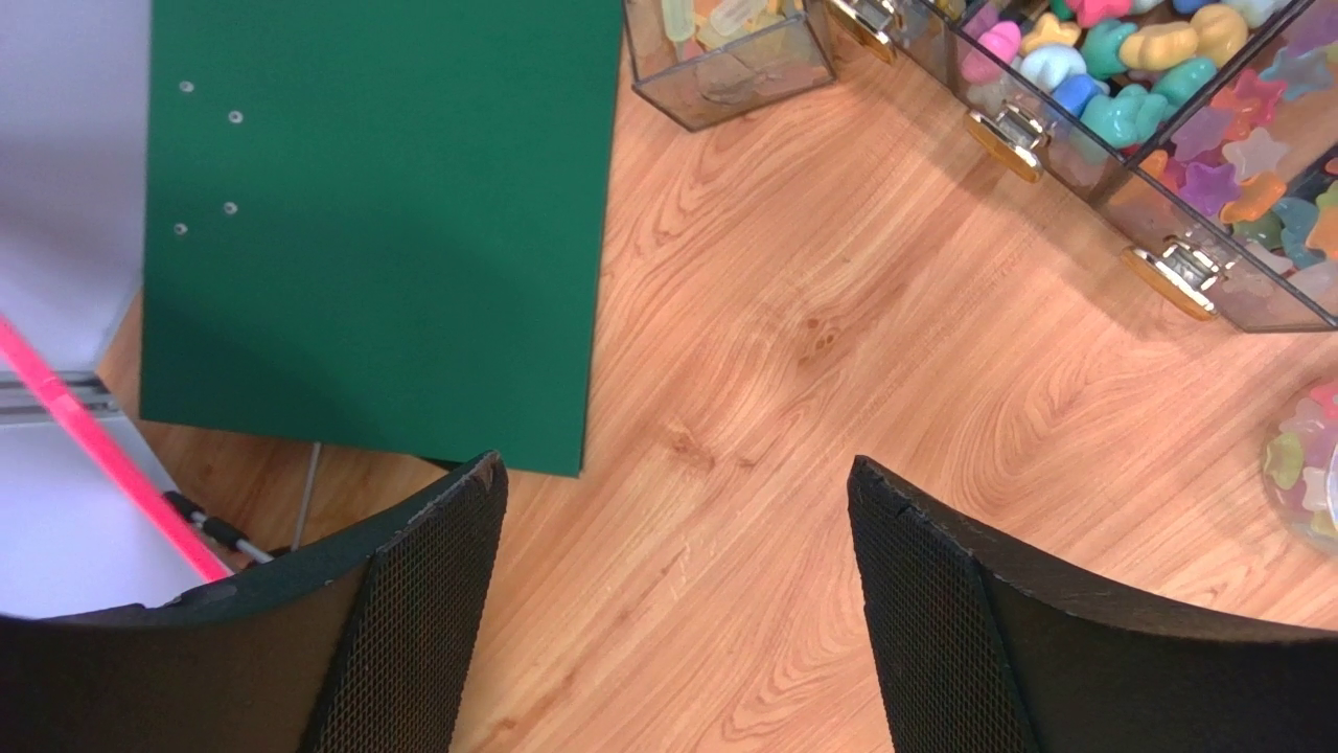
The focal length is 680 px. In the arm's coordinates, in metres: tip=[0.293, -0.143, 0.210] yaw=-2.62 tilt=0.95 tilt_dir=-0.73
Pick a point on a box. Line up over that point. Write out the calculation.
Box: at (1163, 235)
Going straight down, the gripper lands at: (841, 425)
Gap right in the picture ≈ 0.126 m
Gap up in the picture ≈ 0.076 m
Picture right, in the arm's axes = (cos(yaw), sin(yaw)) = (cos(-2.62), sin(-2.62)) = (-0.867, -0.498)
Picture up, in the arm's axes = (-sin(yaw), cos(yaw)) = (0.498, -0.867)
Move = gap right * picture right + gap up * picture up = 0.126 * (-0.867, -0.498) + 0.076 * (0.498, -0.867) = (-0.071, -0.129) m
New position = tip + move = (0.293, -0.143) + (-0.071, -0.129) = (0.222, -0.272) m
Length of the move = sqrt((-0.071)^2 + (-0.129)^2) = 0.147 m
Lined up before moving (within 0.02 m)? 0.147 >= 0.02, so no
